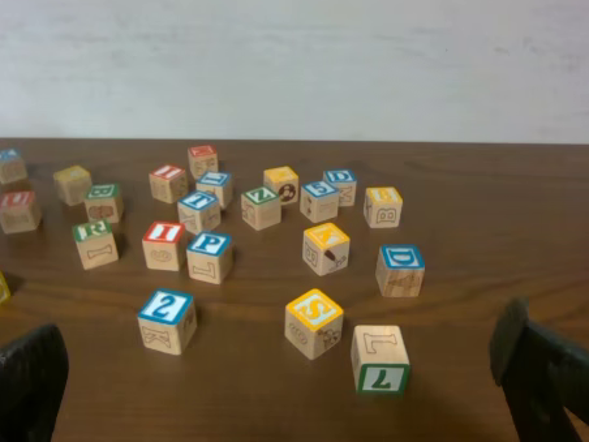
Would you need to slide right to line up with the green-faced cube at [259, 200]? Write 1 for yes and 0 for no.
0

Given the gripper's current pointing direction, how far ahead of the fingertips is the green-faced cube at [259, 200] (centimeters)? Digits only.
30.6

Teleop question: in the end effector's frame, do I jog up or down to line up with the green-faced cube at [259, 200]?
down

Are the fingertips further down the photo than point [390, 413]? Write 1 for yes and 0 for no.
0

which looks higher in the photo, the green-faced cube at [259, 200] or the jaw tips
the green-faced cube at [259, 200]

